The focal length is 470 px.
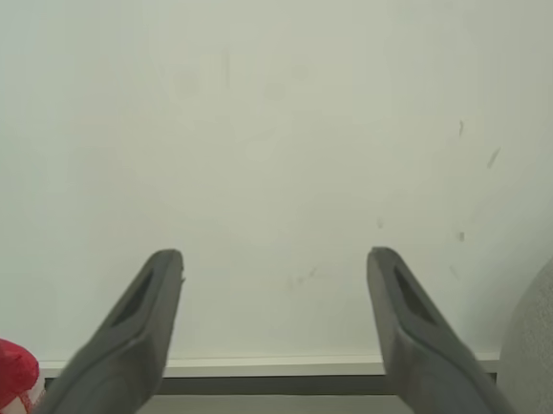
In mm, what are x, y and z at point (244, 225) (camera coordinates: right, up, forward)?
(-39, -23, 562)

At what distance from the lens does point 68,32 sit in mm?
509

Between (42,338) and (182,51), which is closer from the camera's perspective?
(182,51)

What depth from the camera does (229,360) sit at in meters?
0.65

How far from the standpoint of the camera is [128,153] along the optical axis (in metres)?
0.55

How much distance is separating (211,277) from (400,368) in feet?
1.74

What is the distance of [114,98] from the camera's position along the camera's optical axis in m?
0.53

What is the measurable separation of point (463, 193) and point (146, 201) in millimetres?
369

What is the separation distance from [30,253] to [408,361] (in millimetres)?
665

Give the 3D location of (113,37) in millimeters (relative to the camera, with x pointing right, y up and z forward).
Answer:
(-169, 175, 501)

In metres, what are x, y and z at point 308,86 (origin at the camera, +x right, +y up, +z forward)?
(0.034, 0.122, 0.483)

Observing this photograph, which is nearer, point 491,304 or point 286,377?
point 491,304

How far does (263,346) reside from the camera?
0.64 meters

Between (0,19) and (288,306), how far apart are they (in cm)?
46.2

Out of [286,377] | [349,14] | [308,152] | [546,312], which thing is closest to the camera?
[546,312]

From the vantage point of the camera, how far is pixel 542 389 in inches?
12.66

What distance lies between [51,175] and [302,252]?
1.063ft

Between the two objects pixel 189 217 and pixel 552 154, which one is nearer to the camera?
pixel 552 154

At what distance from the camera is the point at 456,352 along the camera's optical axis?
8.0cm

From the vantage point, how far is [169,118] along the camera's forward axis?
0.53m

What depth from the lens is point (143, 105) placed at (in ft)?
1.72

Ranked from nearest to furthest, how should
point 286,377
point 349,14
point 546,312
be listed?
point 546,312, point 349,14, point 286,377

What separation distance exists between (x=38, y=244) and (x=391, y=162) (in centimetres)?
47.5
